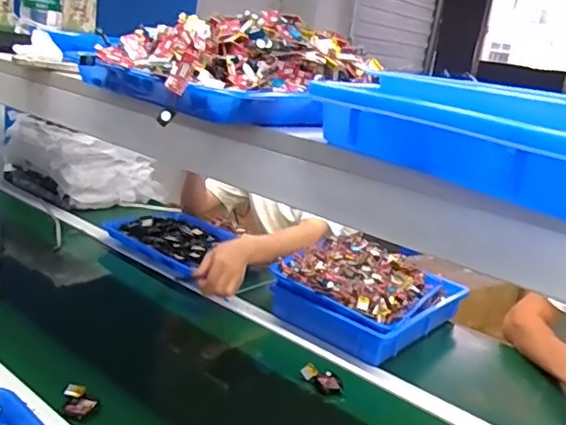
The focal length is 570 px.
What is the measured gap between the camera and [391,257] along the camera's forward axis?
1122 millimetres

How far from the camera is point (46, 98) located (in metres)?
0.608

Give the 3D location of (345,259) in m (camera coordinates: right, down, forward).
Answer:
(0.120, 0.090, 1.104)

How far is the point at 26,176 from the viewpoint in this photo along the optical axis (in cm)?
144.7

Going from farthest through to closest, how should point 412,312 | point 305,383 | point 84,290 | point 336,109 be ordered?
point 84,290 → point 412,312 → point 305,383 → point 336,109

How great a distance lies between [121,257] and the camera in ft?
3.779

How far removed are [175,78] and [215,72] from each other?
6.9 centimetres

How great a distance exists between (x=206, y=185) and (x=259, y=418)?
1.816 feet

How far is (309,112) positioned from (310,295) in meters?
0.564

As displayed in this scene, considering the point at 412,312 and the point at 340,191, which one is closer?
the point at 340,191

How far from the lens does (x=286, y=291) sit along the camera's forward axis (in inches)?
39.35

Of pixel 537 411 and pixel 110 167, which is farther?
pixel 110 167

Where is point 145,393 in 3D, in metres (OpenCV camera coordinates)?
(-0.501, 0.656, 2.092)

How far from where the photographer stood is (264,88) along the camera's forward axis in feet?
1.388

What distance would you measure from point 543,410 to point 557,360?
8.5cm

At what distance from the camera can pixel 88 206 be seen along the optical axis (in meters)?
1.393

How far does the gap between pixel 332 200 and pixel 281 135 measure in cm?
6.3

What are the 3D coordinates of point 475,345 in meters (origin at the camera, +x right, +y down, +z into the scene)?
(0.362, 0.250, 1.102)

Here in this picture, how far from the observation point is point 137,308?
1.999 metres

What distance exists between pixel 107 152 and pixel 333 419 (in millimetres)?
797

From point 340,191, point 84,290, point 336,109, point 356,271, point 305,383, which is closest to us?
point 336,109

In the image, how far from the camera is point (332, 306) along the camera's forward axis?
966 mm

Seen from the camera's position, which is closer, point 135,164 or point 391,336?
point 391,336
